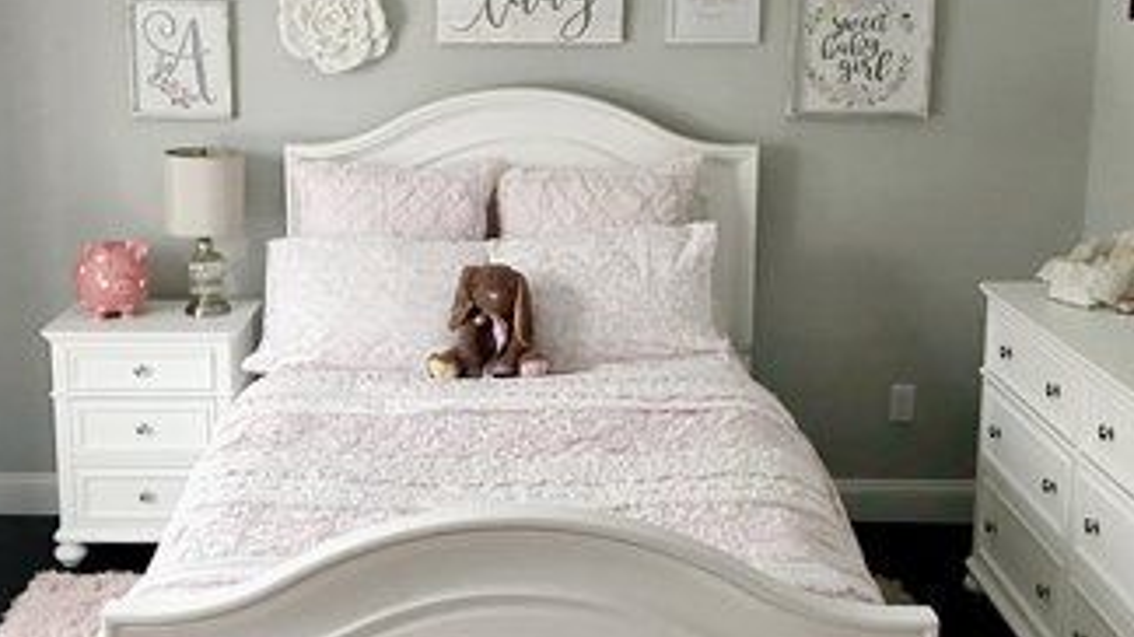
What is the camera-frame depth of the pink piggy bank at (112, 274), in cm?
368.6
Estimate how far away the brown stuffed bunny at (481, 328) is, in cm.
322.9
